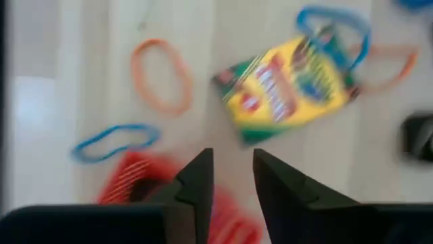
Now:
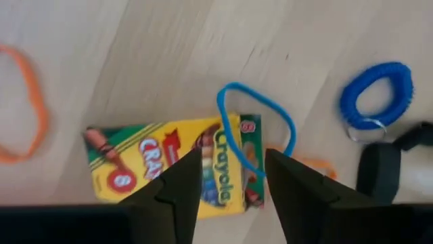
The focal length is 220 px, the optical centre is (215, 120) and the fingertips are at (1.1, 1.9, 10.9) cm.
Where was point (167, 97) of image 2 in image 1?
[262, 34]
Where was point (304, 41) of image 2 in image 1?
out of view
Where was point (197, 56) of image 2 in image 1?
out of view
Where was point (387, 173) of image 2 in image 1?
out of view
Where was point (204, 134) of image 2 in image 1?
[298, 49]
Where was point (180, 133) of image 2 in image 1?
[281, 54]
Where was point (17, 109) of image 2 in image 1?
[169, 79]
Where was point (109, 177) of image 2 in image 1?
[239, 103]
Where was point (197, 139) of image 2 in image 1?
[294, 55]
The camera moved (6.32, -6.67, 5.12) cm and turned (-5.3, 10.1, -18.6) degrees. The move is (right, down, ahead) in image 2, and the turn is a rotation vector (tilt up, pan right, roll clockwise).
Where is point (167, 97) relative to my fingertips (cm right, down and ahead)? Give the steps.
In image 1: (262, 34)
Lens distortion: small
Without the rotation = (262, 34) rotated by (5.3, -10.1, 18.6) degrees = (252, 27)
Disparity in x = 252 - 167 = 85 px
Pixels from centre = 252 - 215 = 37 px
Depth = (focal length * move right - pixels from centre * move ahead) / disparity = (220 * 6.32 - 37 * 5.12) / 85 = (1390.4 - 189.44) / 85 = 1200.96 / 85 = 14.1 cm
Right of the camera = (x - centre x) * depth / focal length = (167 - 215) * 14.1 / 220 = -3.1 cm
Down from the camera = (y - centre y) * depth / focal length = (97 - 120) * 14.1 / 220 = -1.5 cm
Offset = (right, down, depth) - fingertips = (-3.1, -1.5, 14.1) - (1.1, 1.9, 10.9) = (-4.2, -3.4, 3.2) cm
Would closing now pinch that exact spot? no
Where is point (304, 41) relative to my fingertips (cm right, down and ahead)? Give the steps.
In image 1: out of view, so can't triangulate
Estimated depth ≈ 15.0 cm
Right of the camera = (x - centre x) * depth / focal length = (304 - 215) * 15.0 / 220 = 6.1 cm
Down from the camera = (y - centre y) * depth / focal length = (41 - 120) * 15.0 / 220 = -5.4 cm
Offset = (right, down, depth) - fingertips = (6.1, -5.4, 15.0) - (1.1, 1.9, 10.9) = (5.0, -7.3, 4.1) cm
Would closing now pinch that exact spot? no
